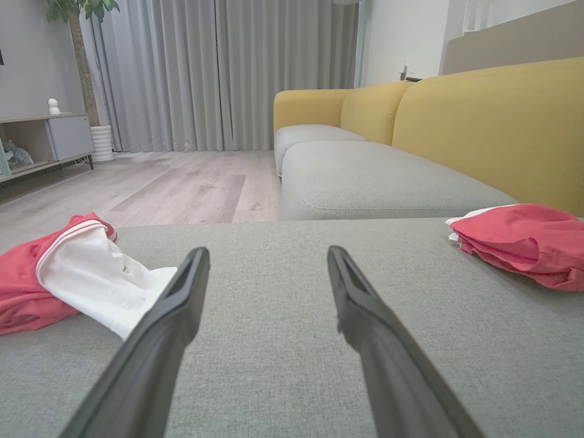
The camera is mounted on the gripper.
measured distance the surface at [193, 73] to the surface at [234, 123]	0.72 meters
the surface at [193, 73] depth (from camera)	3.39 meters
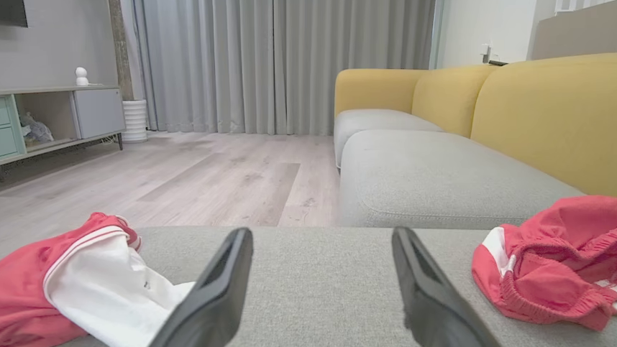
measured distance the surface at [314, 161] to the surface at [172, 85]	2.05 meters
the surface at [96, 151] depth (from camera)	2.82 meters
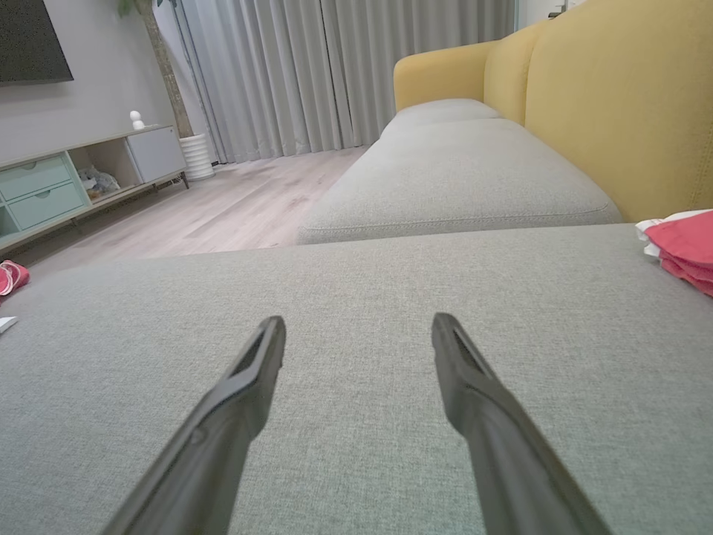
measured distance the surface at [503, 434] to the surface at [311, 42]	3.92 meters
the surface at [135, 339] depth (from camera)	0.31 meters
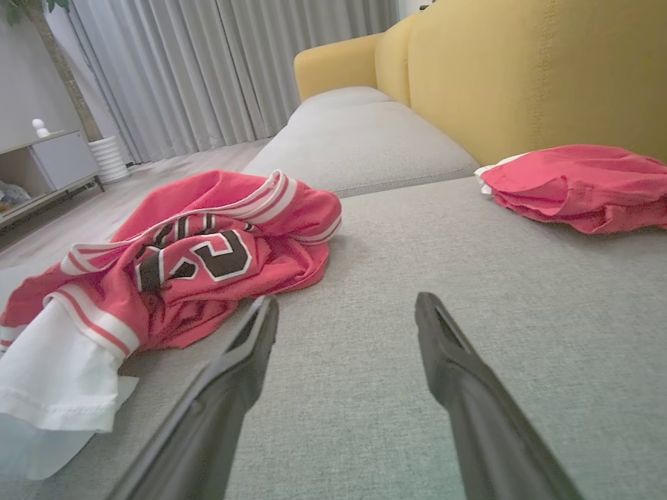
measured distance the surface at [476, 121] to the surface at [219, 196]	0.66 meters
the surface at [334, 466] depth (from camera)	0.16 meters
